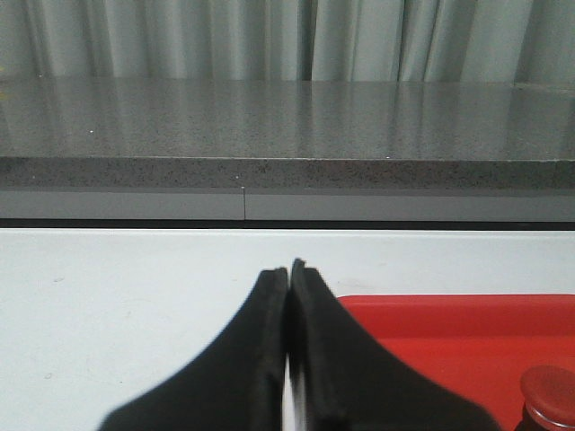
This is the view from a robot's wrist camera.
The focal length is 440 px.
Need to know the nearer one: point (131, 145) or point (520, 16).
Point (131, 145).
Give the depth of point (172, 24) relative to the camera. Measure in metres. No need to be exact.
1.02 m.
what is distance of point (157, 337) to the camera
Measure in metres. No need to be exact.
0.38 m.
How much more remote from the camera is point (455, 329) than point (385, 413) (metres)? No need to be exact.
0.32 m.
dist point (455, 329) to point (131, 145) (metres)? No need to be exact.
0.43 m.
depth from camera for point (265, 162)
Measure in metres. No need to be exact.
0.53 m.
